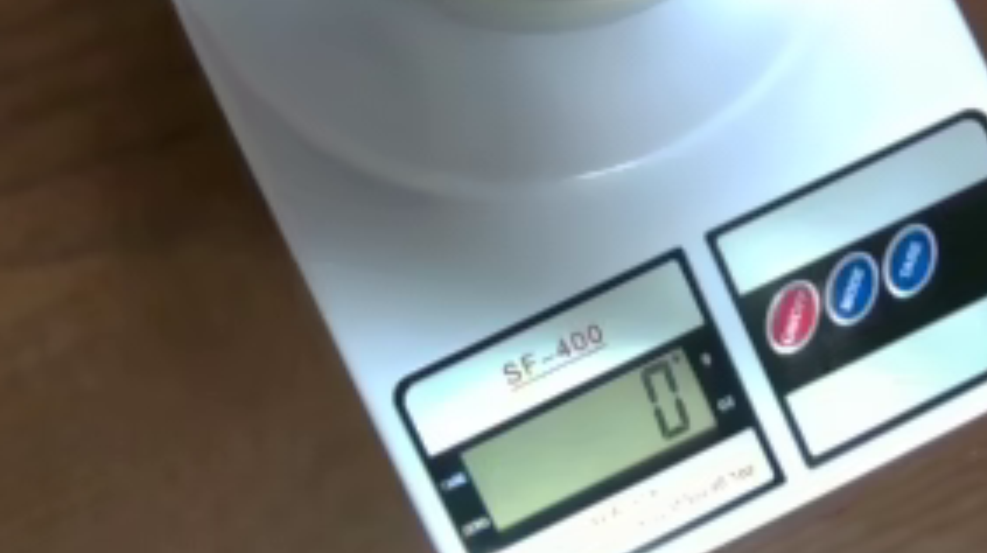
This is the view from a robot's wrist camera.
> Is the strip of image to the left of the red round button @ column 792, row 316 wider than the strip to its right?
Yes.
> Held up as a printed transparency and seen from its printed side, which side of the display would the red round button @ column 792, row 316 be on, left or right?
Right.
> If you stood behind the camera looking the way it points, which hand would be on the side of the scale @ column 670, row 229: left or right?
Right.
